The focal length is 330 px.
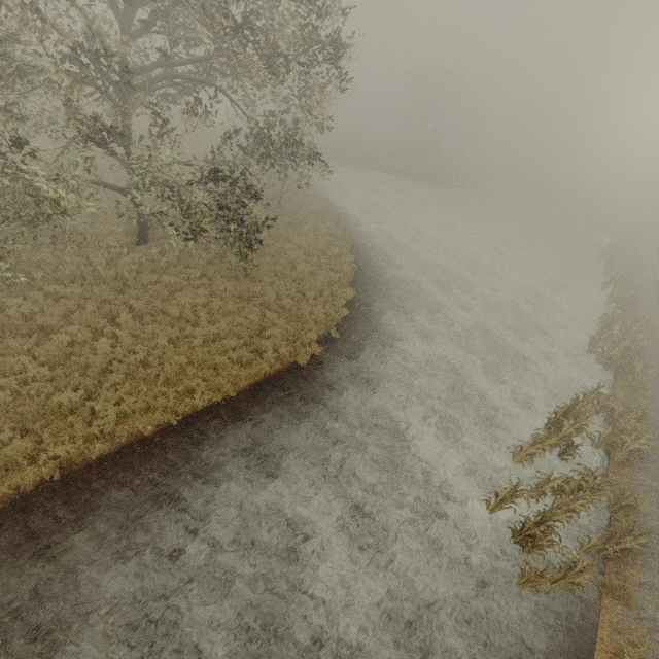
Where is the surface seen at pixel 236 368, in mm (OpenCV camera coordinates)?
(-3109, 1288, 10992)

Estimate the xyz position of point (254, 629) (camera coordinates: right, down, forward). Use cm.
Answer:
(-149, 600, 659)

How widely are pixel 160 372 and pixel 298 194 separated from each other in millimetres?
19951

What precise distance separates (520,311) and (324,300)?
46.1ft

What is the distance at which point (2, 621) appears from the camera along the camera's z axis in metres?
5.78

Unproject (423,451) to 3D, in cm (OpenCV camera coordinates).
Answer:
(313, 406, 1095)

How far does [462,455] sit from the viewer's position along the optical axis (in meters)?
11.3

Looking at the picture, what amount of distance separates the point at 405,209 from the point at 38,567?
33759mm

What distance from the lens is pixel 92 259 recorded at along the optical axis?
1302cm

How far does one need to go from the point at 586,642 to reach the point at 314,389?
9.29 m

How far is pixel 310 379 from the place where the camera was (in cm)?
1192

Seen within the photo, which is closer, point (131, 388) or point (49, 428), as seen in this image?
point (49, 428)

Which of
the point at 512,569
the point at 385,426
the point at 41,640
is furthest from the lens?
the point at 385,426

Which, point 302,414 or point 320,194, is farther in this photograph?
point 320,194

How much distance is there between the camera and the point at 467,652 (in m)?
7.17

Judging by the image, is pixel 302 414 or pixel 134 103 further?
pixel 134 103

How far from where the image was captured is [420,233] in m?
28.4

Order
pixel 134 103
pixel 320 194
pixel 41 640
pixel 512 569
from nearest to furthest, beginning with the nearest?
pixel 41 640, pixel 512 569, pixel 134 103, pixel 320 194

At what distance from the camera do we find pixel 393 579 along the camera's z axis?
25.9 ft
